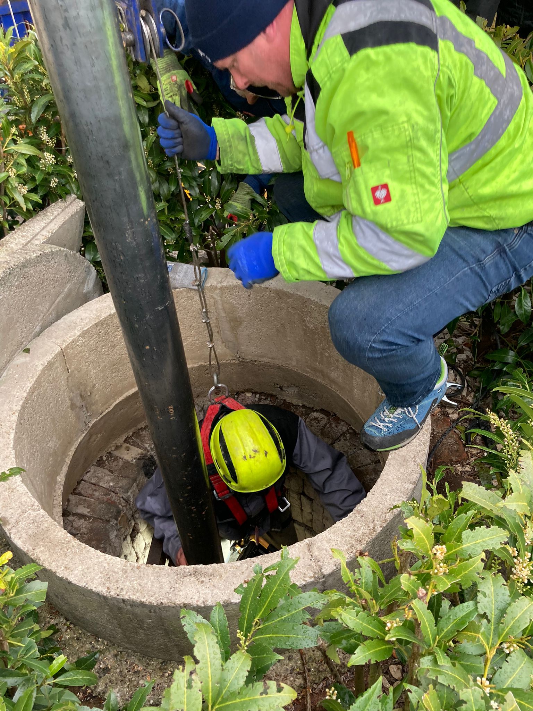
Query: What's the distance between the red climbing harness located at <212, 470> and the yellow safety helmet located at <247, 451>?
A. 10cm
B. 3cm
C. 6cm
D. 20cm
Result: D. 20cm
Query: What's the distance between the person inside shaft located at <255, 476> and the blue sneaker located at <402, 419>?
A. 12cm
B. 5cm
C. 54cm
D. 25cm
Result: C. 54cm
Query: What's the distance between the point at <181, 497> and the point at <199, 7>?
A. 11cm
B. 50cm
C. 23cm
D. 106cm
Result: D. 106cm
